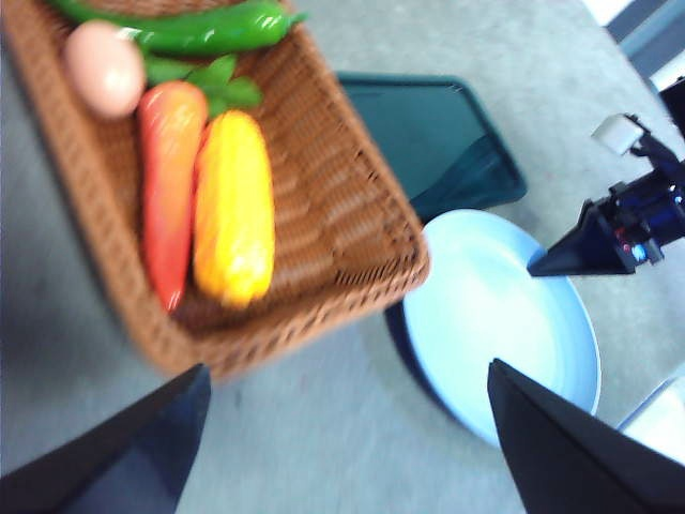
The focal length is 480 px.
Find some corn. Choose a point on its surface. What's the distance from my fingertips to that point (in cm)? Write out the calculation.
Where the fingertips would meet: at (354, 374), depth ≈ 12.3 cm
Corn: at (233, 209), depth ≈ 27.9 cm
Ahead = object depth - fingertip depth = 27.9 - 12.3 = 15.6 cm
Right of the fingertips ≈ -6.8 cm
Down from the fingertips ≈ -5.7 cm
Distance = sqrt(ahead^2 + right^2 + down^2) = sqrt(15.6^2 + (-6.8)^2 + (-5.7)^2) = 17.9 cm
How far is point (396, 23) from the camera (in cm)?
58.0
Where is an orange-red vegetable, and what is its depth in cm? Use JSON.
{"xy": [169, 176], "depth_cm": 28.9}
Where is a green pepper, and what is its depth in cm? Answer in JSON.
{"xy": [202, 27], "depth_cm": 35.1}
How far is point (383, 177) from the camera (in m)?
0.34
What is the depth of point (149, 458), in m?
0.09
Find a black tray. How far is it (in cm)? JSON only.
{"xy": [428, 134], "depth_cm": 50.5}
